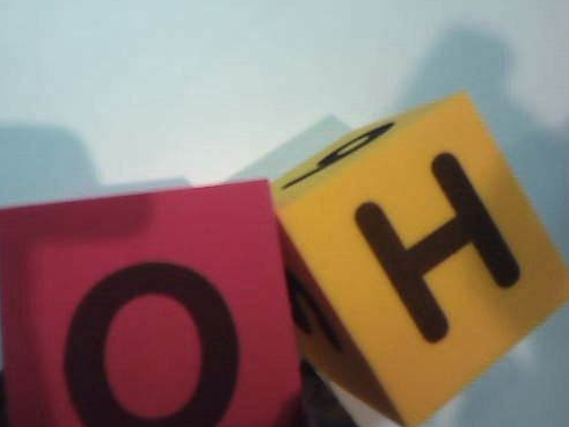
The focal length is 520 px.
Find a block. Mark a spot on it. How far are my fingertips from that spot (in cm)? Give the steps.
Where the fingertips would meet: pixel (161, 380), depth ≈ 9.5 cm
Block: pixel (150, 335), depth ≈ 8.9 cm
Forward = object depth - fingertip depth = 8.9 - 9.5 = -0.6 cm
Right of the fingertips ≈ -0.1 cm
Down from the fingertips ≈ -1.0 cm
Straight-line distance = √(forward² + right² + down²) = √((-0.6)² + (-0.1)² + (-1.0)²) = 1.2 cm
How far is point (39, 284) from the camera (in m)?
0.09
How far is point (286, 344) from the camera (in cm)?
9.0
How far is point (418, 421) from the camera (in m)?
0.10
